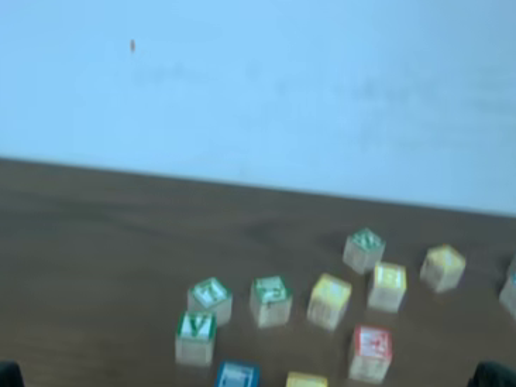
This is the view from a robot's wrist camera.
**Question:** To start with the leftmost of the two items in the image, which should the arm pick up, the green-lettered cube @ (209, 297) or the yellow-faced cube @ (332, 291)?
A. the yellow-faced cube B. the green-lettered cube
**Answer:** B. the green-lettered cube

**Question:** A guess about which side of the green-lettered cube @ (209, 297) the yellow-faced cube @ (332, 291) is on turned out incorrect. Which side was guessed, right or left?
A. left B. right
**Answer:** A. left

